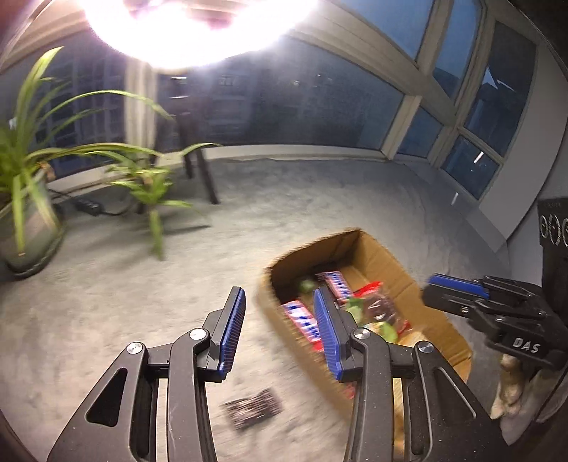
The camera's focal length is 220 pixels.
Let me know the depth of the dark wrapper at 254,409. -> 15.2 centimetres
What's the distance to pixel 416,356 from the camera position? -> 6.0 centimetres
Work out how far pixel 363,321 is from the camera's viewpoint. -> 23.8 centimetres
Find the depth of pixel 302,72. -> 41.4 centimetres
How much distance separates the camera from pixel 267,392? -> 17.2 centimetres
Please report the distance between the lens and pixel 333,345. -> 7.5 centimetres
